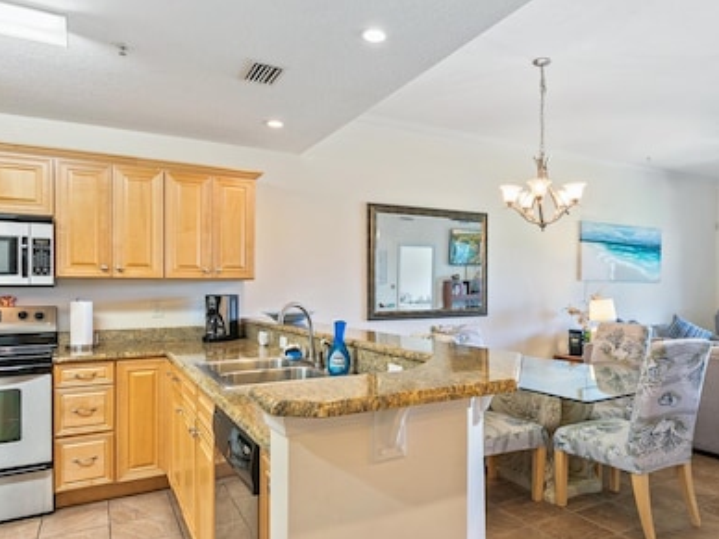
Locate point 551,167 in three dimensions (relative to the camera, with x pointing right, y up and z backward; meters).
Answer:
(2.12, 1.12, -5.78)

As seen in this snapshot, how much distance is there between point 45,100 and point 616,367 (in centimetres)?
386

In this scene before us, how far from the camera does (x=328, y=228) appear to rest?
4631 mm

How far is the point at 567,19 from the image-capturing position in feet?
9.61

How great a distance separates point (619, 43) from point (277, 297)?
9.87 feet

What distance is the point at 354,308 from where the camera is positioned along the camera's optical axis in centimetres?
469

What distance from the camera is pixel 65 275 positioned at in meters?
3.64

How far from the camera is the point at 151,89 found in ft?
10.5

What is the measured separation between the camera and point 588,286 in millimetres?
5949

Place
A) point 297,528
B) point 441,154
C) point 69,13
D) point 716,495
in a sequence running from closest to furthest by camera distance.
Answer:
point 297,528 → point 69,13 → point 716,495 → point 441,154

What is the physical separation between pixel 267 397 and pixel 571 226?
211 inches

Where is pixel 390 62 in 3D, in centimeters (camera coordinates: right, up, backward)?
(16, 99, -266)

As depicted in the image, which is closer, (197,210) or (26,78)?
(26,78)

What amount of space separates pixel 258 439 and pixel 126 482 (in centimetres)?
244

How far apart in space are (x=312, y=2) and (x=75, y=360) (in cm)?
241

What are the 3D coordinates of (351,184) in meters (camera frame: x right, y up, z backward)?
(-0.05, 0.72, -4.73)

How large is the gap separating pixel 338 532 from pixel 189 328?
3094 mm

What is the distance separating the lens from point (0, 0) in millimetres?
2327

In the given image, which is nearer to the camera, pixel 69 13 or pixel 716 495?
pixel 69 13

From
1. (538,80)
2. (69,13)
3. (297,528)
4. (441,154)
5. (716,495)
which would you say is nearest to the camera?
(297,528)

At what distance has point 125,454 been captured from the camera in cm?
346

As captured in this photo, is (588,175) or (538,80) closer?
(538,80)

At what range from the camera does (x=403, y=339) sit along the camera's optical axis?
2.41 m
